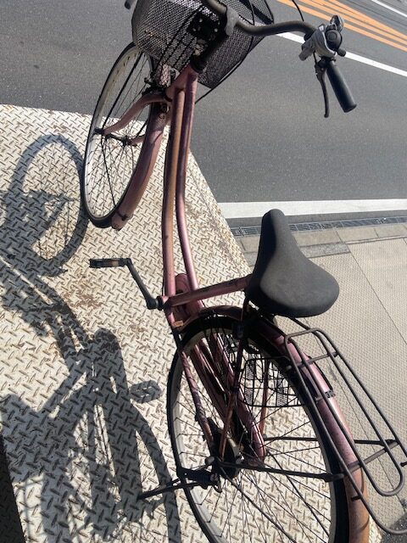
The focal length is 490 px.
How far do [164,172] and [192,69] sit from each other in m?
0.48

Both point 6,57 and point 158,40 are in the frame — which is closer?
point 158,40

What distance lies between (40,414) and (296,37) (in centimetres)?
671

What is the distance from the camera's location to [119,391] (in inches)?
99.5

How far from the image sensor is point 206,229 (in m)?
3.55

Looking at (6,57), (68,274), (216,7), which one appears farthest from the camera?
(6,57)

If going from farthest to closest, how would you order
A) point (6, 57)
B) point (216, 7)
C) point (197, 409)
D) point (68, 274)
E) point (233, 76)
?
point (233, 76), point (6, 57), point (68, 274), point (197, 409), point (216, 7)

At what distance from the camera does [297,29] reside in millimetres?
1938

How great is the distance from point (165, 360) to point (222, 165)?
2.60 meters

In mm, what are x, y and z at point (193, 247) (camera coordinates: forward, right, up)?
(3404, -67, 166)

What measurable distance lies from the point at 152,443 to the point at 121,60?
85.4 inches

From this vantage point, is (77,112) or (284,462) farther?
(77,112)

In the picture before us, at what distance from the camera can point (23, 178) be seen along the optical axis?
3082mm

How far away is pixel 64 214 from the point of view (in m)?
3.11

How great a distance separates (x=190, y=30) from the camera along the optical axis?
202cm

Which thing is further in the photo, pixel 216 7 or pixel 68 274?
pixel 68 274

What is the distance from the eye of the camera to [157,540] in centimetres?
219

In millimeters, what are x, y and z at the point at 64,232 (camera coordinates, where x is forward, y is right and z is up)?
(3025, -847, 236)

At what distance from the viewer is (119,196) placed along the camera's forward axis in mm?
3260

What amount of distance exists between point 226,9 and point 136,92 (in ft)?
5.81

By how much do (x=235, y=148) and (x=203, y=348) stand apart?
132 inches

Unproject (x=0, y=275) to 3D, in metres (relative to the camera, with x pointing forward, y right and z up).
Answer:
(2.65, -1.09, -0.02)

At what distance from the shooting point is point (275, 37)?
23.1 ft
